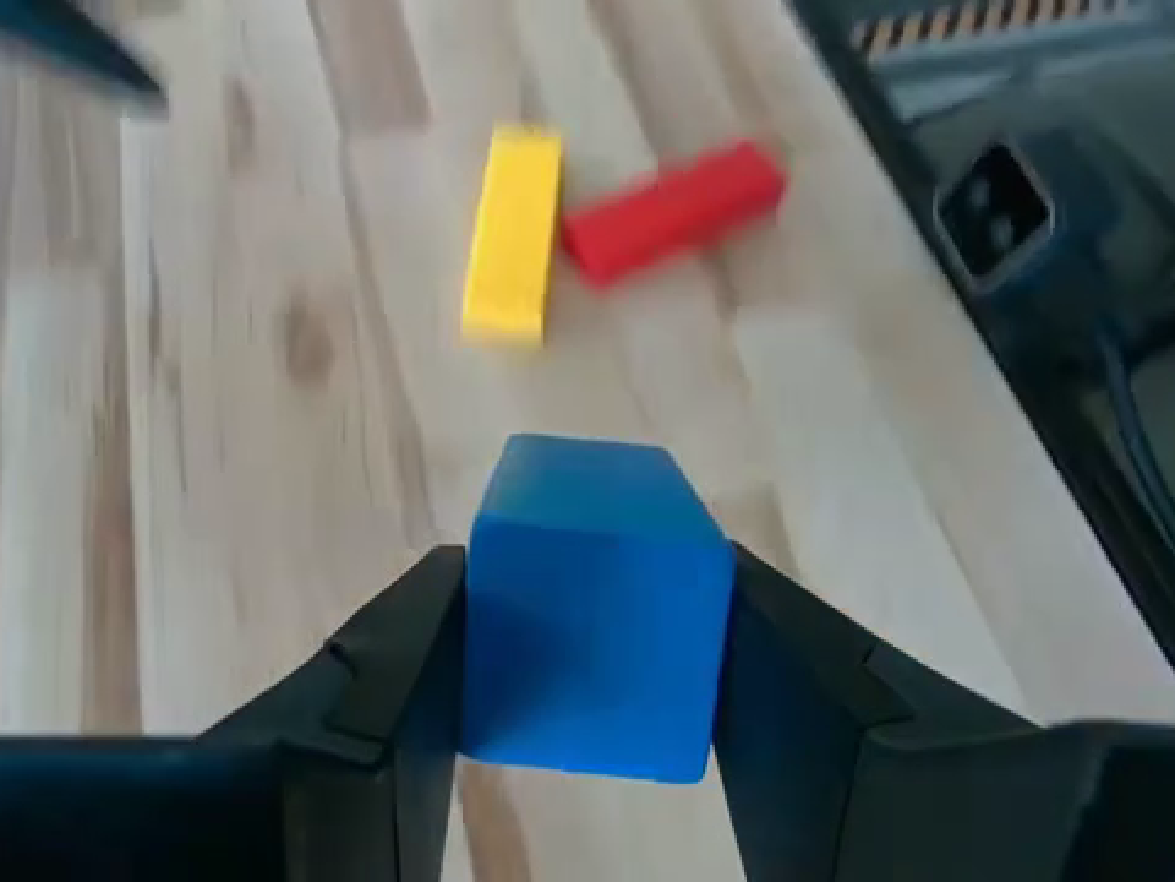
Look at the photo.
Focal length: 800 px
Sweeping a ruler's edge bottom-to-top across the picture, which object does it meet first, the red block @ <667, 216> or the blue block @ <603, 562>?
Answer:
The blue block
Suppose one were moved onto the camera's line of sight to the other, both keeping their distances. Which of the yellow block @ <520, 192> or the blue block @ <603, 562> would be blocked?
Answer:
The yellow block
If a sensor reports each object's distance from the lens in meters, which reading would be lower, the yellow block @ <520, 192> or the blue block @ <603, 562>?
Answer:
The blue block
